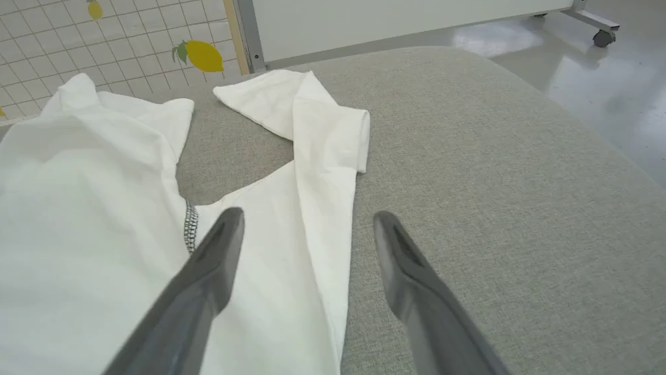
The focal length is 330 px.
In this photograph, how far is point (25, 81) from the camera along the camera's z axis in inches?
28.52

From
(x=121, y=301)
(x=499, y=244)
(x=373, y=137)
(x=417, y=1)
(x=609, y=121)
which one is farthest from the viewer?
(x=417, y=1)

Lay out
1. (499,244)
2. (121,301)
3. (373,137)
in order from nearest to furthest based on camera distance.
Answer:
(121,301), (499,244), (373,137)

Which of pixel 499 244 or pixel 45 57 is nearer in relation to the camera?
pixel 499 244

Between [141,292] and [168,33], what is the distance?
0.775 m

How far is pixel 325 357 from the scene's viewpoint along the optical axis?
0.165 metres

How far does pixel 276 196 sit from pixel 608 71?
1.272m

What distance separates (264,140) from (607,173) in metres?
0.261

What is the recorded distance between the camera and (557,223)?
0.222m

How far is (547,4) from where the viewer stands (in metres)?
1.199

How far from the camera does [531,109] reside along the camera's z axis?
1.035 feet

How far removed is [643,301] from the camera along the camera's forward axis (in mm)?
186

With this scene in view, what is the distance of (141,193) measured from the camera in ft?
0.712

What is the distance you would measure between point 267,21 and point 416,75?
77.2 cm

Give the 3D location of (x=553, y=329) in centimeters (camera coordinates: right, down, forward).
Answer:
(11.2, 7.3, 17.9)

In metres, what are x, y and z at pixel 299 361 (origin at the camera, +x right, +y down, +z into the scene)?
(-0.017, 0.088, 0.164)

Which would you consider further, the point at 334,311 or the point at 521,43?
the point at 521,43

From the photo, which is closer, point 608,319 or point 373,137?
point 608,319

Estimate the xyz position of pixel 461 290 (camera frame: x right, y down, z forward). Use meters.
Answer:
(0.071, 0.057, 0.191)

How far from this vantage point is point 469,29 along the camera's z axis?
131.9 centimetres

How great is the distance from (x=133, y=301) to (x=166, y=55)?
0.791 meters

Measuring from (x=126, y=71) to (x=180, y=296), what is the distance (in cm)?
92.5

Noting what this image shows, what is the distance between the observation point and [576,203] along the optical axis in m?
0.234
